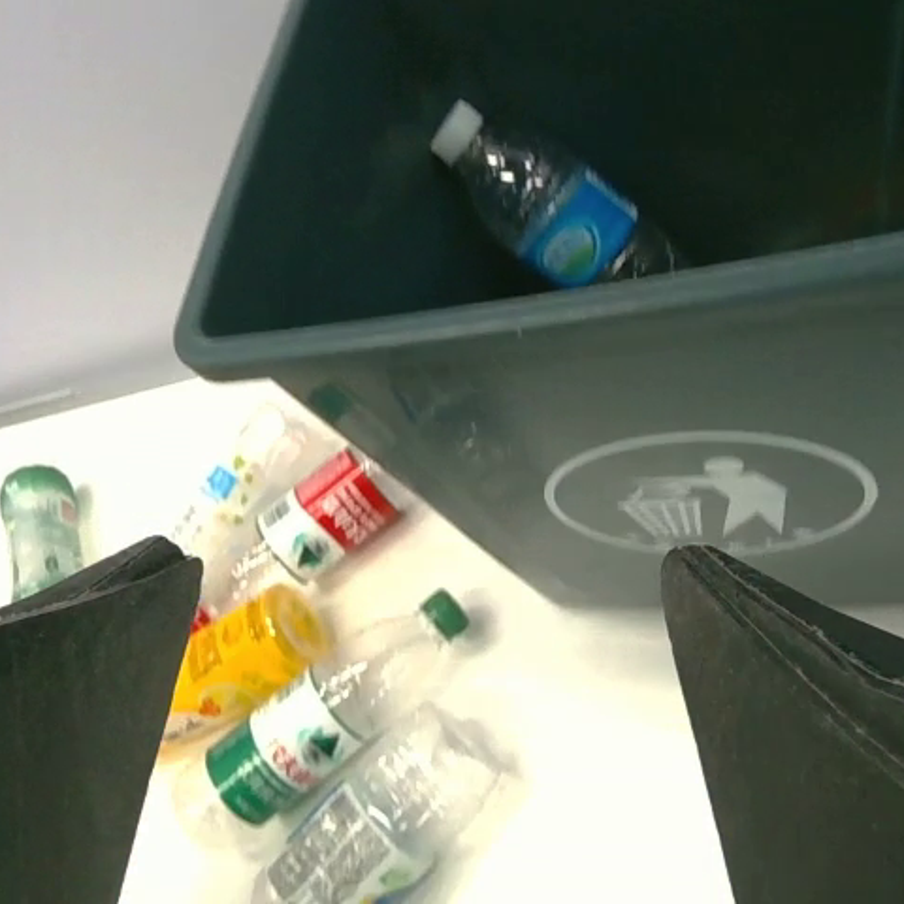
**Question:** Would the blue-and-white label at (x=577, y=243) go between two walls 3 cm apart? (Y/N)
**Answer:** N

**Question:** Estimate the distance between the camera and the blue-and-white label at (x=577, y=243). Use cm.
**Answer:** approx. 46.7 cm

**Question:** I'm wondering how far the yellow bottle at (x=249, y=654) is from the blue-and-white label at (x=577, y=243). Use cm.
**Answer:** approx. 34.0 cm

**Question:** At what distance from the camera does the yellow bottle appear in cm?
**Answer:** approx. 54.8 cm

